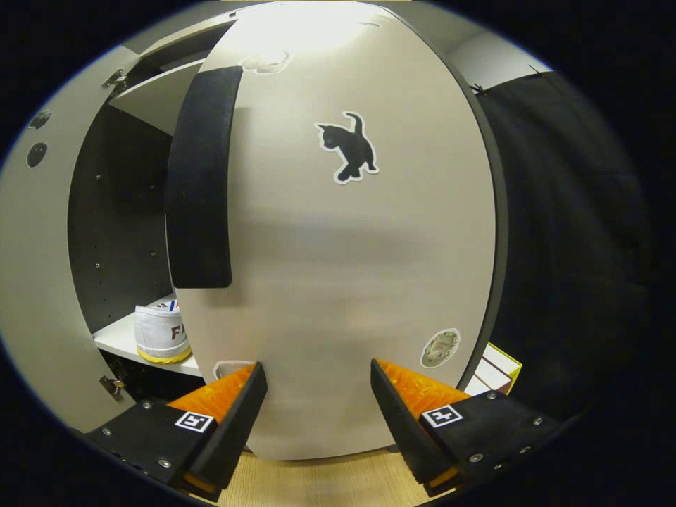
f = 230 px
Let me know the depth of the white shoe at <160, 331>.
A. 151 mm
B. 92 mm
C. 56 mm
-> A
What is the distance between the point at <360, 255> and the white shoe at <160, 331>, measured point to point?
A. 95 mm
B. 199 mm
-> B
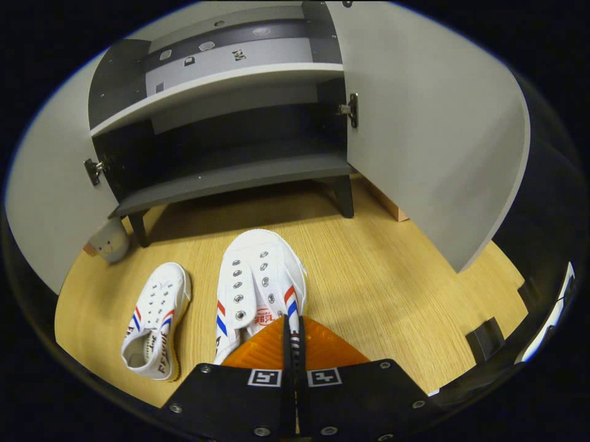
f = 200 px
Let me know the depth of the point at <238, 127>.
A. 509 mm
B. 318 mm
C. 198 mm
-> A
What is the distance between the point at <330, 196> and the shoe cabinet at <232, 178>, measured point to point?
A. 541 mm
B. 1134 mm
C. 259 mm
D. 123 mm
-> C
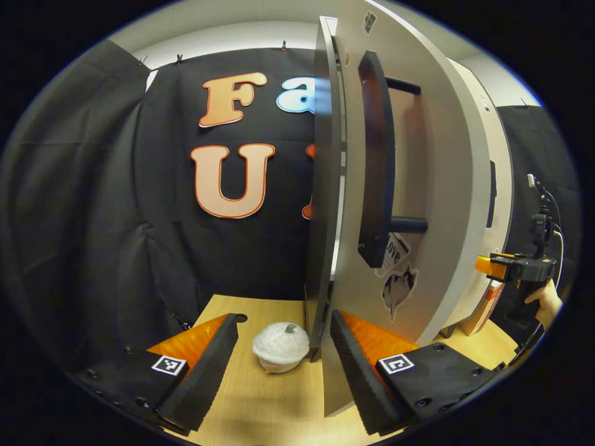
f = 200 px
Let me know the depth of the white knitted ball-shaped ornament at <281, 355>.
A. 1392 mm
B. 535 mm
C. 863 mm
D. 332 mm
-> D
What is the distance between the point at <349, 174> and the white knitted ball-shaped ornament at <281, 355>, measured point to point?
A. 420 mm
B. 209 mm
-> A
